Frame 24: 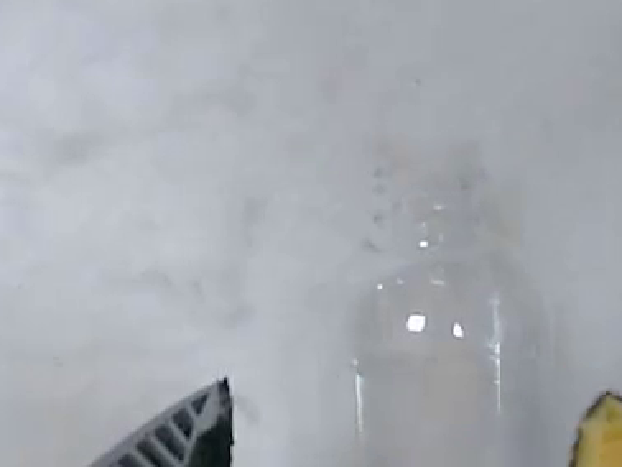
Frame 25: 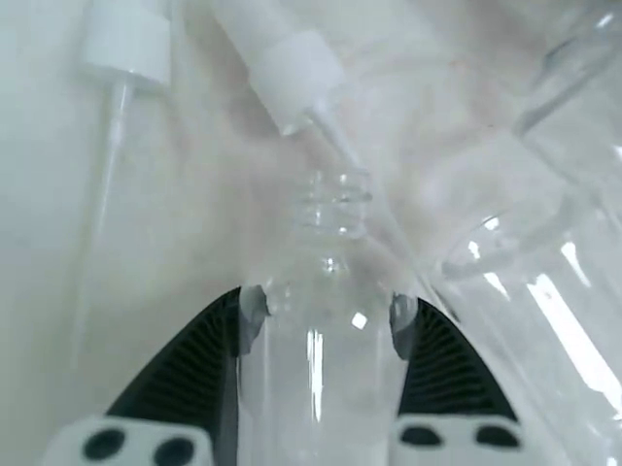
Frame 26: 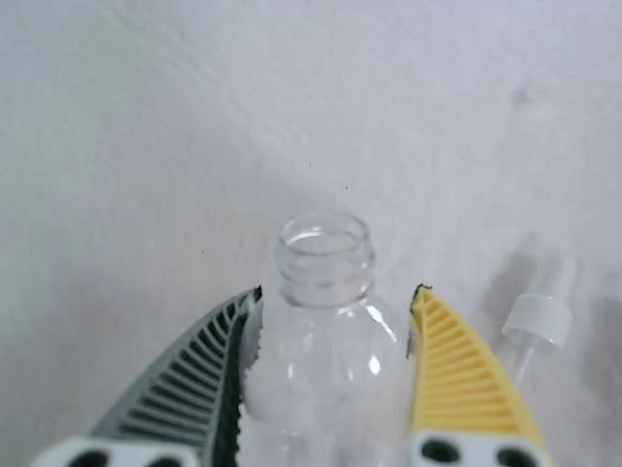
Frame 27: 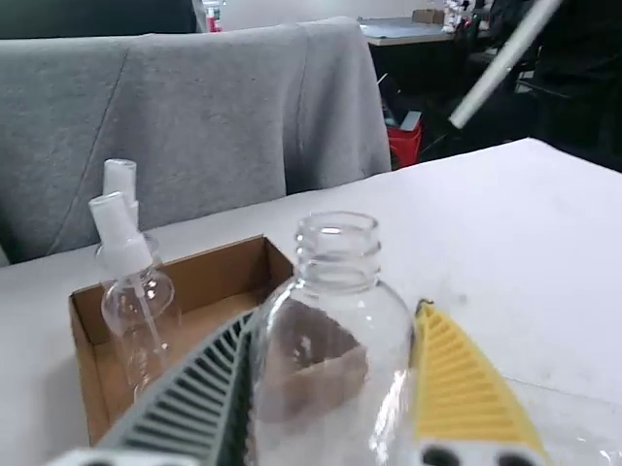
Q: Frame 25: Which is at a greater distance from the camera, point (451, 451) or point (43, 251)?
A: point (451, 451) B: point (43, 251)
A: B
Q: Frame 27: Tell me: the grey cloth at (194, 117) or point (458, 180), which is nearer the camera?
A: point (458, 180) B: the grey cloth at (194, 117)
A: B
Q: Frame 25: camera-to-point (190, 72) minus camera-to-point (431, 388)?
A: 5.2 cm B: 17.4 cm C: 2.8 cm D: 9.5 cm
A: A
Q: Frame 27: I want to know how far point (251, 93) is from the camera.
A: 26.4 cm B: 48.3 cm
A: B
